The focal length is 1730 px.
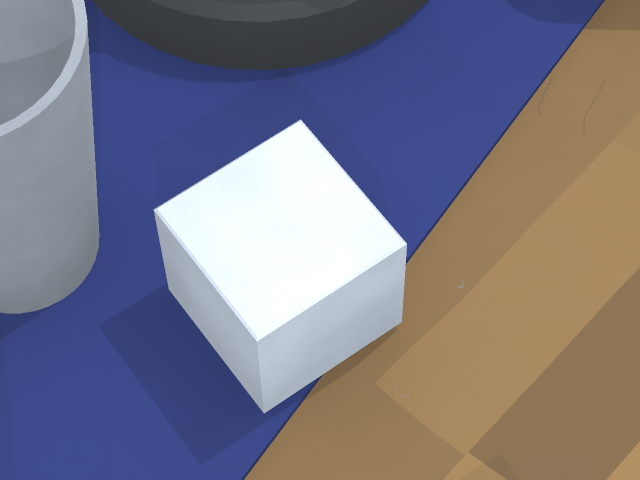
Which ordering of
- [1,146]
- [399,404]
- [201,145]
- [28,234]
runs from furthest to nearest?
[201,145] > [399,404] > [28,234] > [1,146]

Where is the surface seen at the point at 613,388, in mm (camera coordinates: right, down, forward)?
(89, 45, 524)

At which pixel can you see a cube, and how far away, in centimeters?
(282, 264), 48.4 centimeters

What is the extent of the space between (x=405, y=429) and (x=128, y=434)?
0.082 metres

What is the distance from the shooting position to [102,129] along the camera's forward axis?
56.7 centimetres

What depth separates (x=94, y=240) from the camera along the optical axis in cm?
53.3

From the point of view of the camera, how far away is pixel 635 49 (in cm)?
58.3

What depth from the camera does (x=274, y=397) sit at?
51.3 cm

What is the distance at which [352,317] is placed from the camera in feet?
1.652

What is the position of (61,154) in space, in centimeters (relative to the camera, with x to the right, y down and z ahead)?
(-6.9, -2.3, 46.3)

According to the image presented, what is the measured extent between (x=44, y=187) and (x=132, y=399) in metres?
0.083

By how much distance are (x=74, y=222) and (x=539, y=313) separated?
14.6cm

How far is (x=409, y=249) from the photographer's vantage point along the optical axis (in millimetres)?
544

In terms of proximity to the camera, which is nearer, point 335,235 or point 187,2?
point 335,235

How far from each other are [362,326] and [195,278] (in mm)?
53

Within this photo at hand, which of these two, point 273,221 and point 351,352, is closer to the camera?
point 273,221

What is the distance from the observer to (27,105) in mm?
523

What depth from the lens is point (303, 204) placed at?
1.617 ft
